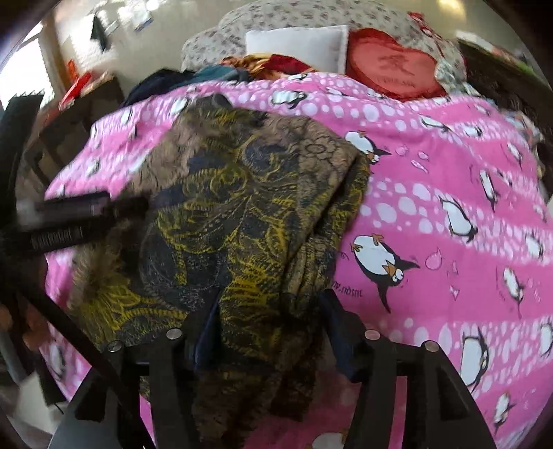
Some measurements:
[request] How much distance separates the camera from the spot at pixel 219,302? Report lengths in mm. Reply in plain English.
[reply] It's 95 millimetres away.
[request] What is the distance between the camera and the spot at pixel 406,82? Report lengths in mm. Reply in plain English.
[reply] It's roughly 439 millimetres from the lens.
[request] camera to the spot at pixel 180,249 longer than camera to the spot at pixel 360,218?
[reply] Nope.
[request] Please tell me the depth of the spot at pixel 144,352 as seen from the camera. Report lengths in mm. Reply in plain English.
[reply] The spot at pixel 144,352 sits about 61 millimetres away.
